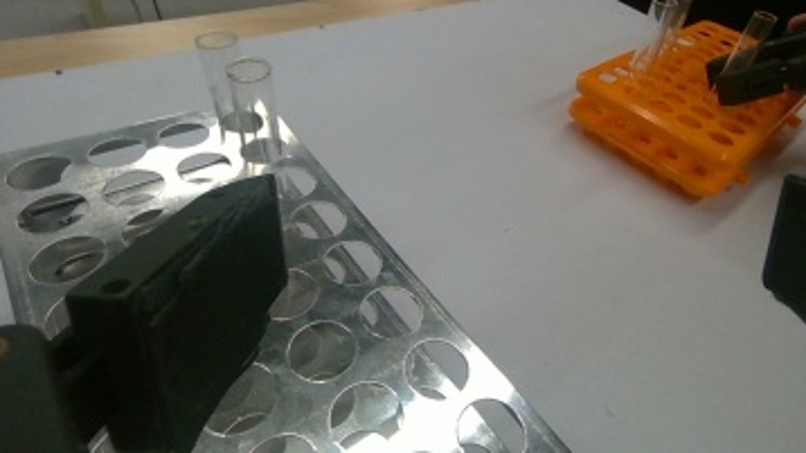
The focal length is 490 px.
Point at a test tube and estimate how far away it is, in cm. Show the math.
Pixel: (248, 70)
Edges: (246, 58), (262, 163)
Size in pixels = √((262 - 246)² + (163 - 58)²) = 106 px
Real size ≈ 4.2 cm
Depth = focal length · real size / size in pixels = 490 · 4.2 / 106 = 19.4 cm
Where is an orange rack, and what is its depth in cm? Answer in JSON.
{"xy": [654, 111], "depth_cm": 33.2}
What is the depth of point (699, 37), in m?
0.462
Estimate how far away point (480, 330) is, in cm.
23.4
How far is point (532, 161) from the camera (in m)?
0.347
